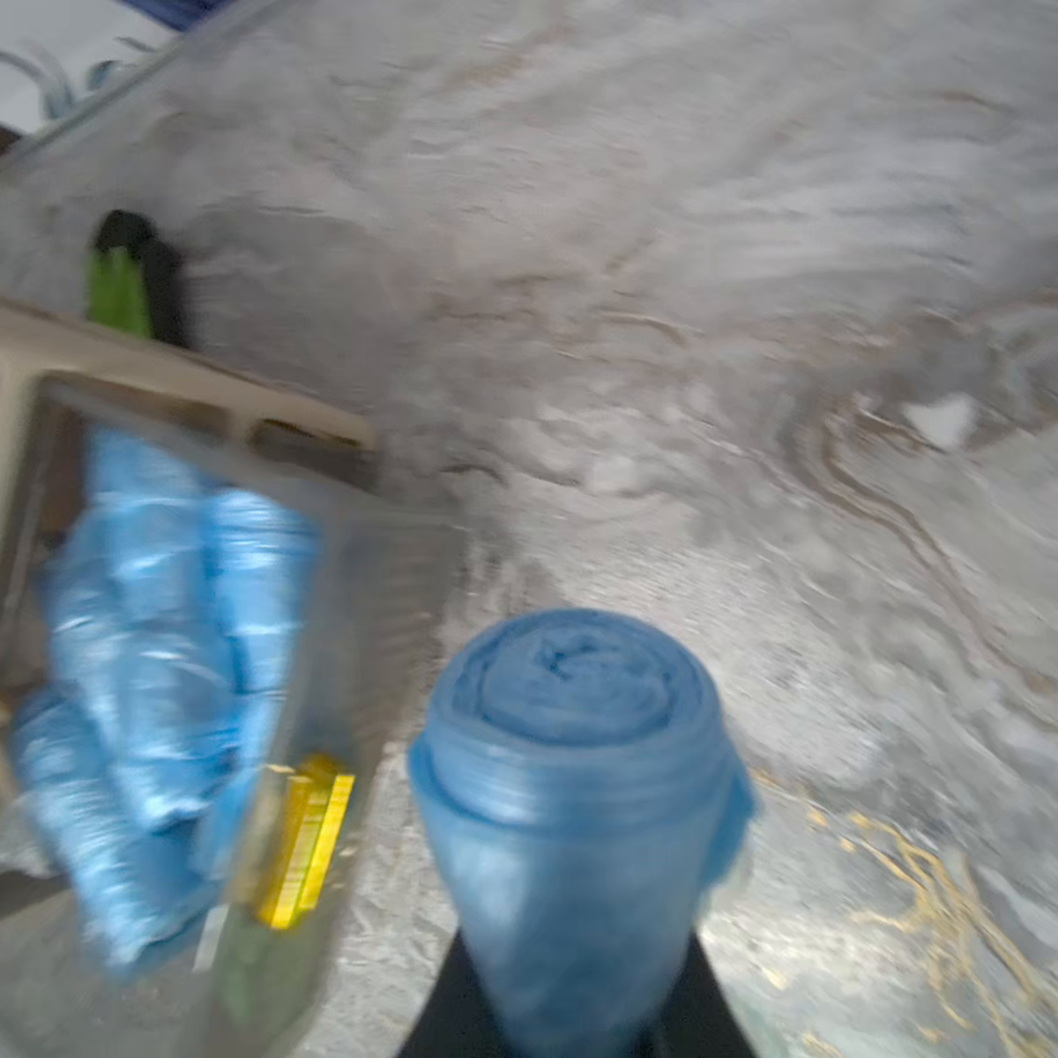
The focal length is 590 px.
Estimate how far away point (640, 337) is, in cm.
26.4
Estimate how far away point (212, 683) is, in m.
0.184
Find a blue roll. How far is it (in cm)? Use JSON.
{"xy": [138, 887], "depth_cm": 20.0}
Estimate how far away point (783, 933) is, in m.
0.230
